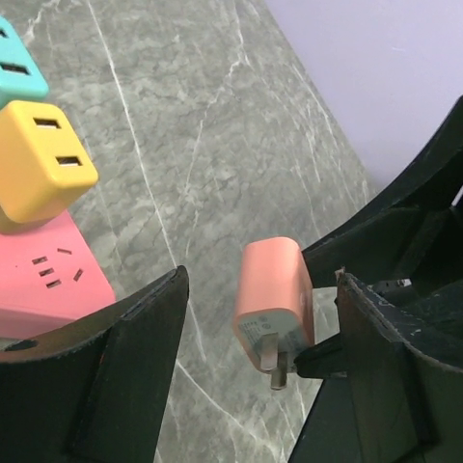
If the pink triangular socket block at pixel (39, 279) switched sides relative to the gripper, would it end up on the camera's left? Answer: No
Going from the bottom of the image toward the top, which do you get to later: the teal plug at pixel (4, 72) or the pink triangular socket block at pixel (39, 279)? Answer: The teal plug
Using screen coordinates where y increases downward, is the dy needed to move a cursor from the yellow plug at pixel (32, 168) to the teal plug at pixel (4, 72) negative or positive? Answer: Negative
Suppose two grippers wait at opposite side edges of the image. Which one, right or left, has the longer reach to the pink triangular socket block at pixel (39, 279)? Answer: Right
